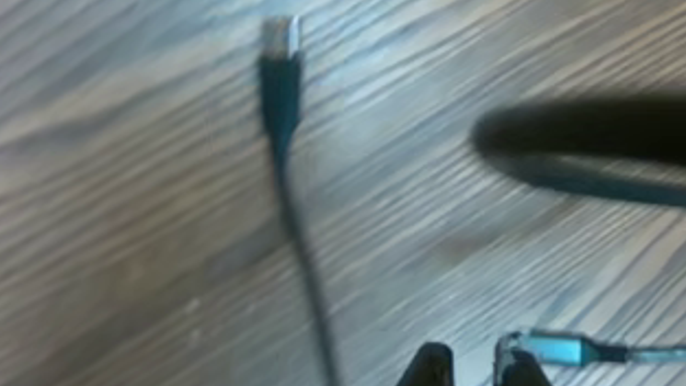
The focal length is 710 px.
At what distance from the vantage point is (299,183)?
0.271 m

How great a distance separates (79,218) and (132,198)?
18mm

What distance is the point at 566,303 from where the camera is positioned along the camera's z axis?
288 millimetres

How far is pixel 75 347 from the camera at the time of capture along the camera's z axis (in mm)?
271

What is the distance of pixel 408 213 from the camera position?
0.906ft

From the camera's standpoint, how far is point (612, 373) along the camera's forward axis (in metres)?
0.294

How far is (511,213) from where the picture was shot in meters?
0.280

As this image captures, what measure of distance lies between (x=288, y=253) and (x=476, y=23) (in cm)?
11.2

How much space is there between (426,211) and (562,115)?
6.7 centimetres

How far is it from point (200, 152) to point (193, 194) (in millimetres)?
15

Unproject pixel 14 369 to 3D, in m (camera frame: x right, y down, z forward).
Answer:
(-0.107, 0.058, 0.270)

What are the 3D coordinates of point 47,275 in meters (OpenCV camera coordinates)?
(-0.097, 0.027, 0.267)

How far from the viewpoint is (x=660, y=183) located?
28.5cm

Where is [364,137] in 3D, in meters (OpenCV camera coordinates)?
(0.009, -0.021, 0.271)

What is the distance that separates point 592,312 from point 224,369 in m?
0.146

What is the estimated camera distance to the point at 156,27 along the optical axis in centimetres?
25.9

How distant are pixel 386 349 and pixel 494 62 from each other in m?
0.119

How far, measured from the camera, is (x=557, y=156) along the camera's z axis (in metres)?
0.279
